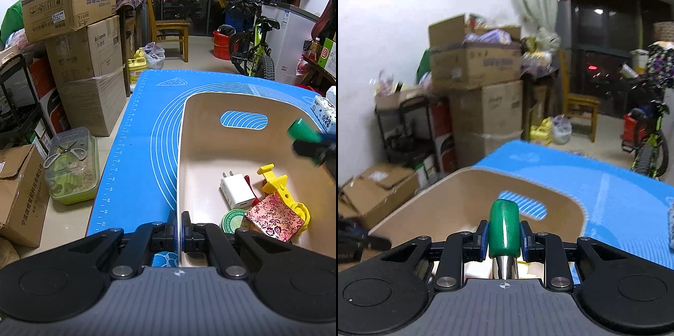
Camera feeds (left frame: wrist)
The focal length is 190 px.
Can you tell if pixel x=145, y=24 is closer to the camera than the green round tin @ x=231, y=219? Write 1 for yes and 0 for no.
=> 0
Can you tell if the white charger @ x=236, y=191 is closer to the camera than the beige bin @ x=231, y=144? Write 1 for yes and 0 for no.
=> 1
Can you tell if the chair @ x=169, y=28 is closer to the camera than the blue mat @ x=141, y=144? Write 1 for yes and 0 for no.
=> 0
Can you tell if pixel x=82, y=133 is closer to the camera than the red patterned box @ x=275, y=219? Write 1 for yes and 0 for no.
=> 0
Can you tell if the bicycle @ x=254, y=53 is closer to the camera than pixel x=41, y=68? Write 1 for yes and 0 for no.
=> 0
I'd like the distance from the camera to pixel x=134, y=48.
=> 144.2 centimetres
